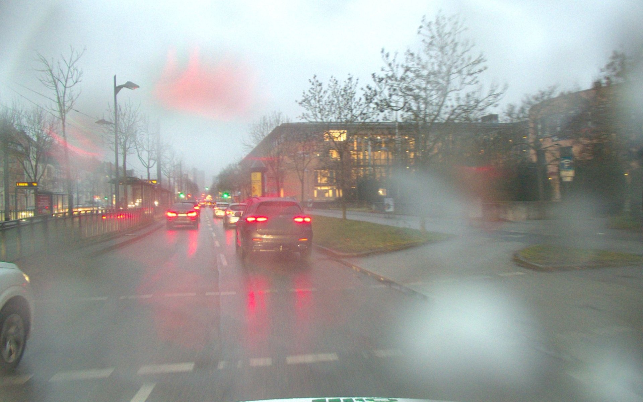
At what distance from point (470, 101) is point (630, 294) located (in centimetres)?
1253

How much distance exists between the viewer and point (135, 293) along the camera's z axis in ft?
30.7

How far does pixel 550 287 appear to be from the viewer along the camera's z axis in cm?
934

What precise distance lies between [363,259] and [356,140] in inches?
726

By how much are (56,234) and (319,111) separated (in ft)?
62.7

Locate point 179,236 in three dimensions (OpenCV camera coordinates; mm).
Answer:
(-8497, 2142, 31135)

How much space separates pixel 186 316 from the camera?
7567mm

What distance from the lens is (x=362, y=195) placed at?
72.1 metres

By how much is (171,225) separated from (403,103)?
16.4 meters

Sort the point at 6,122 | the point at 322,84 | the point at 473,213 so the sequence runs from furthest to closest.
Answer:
the point at 6,122 > the point at 322,84 > the point at 473,213

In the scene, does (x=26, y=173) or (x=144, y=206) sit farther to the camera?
(x=26, y=173)

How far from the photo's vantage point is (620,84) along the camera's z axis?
22.2 meters

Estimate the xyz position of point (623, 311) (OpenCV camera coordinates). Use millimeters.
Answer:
(3915, 1430, 7129)

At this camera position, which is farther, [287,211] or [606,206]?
[606,206]

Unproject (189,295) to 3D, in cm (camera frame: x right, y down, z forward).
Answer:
(-231, 156, 905)

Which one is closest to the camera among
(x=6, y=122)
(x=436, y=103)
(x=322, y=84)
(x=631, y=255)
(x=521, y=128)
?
(x=631, y=255)

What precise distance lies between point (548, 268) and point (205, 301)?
6591 mm

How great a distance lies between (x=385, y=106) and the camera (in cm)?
2172

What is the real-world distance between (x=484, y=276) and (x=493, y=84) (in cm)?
990

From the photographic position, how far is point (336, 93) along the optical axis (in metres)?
31.9

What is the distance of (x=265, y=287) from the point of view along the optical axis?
1317cm

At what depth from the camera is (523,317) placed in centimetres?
714

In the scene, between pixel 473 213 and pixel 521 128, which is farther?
pixel 521 128
